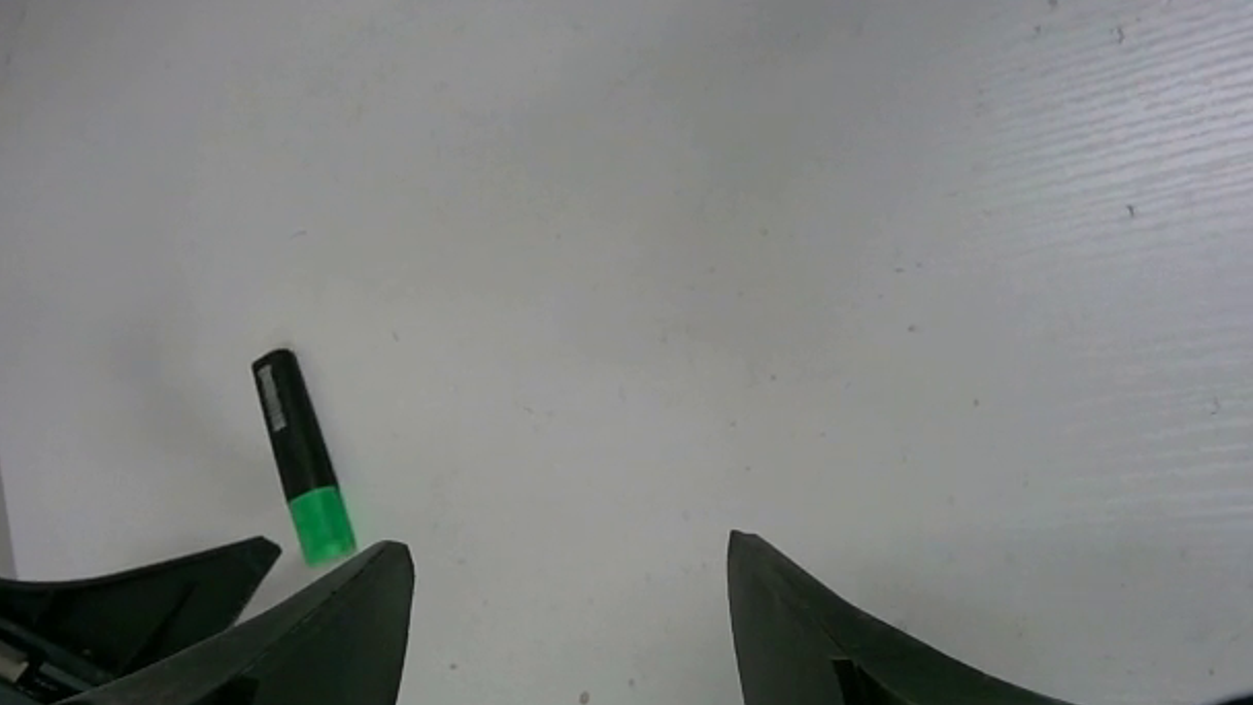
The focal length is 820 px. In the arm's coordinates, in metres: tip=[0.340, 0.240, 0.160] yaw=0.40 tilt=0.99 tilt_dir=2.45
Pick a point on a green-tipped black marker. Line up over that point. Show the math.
Green-tipped black marker: at (301, 458)
Spot straight below the gripper: (824, 493)
Error right in the image ≈ -0.244 m
Error up in the image ≈ 0.008 m
Image right, in the arm's axes = (cos(yaw), sin(yaw)) = (cos(0.40), sin(0.40)) = (0.921, 0.389)
Image up, in the arm's axes = (-sin(yaw), cos(yaw)) = (-0.389, 0.921)
Move = error right × image right + error up × image up = -0.244 × (0.921, 0.389) + 0.008 × (-0.389, 0.921) = (-0.228, -0.088) m
Goal = tip + move = (0.340, 0.240) + (-0.228, -0.088) = (0.112, 0.152) m
Length of the move = √((-0.228)² + (-0.088)²) = 0.244 m
Lined up already (within 0.02 m)? 0.244 ≥ 0.02, so no
